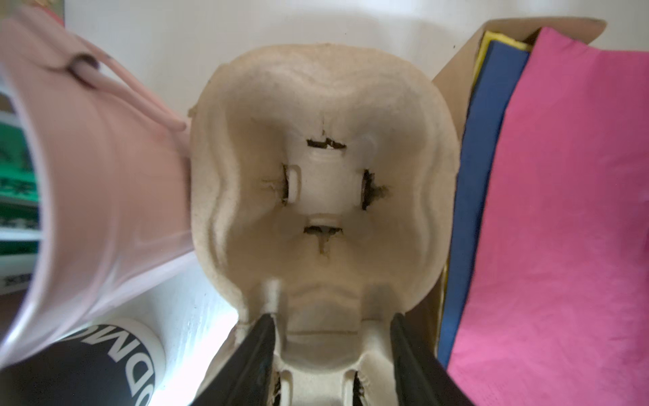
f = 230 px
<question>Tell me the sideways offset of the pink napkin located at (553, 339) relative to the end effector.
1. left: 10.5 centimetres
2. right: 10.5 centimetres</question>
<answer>2.</answer>
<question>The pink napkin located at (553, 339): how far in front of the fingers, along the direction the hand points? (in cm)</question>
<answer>0.6 centimetres</answer>
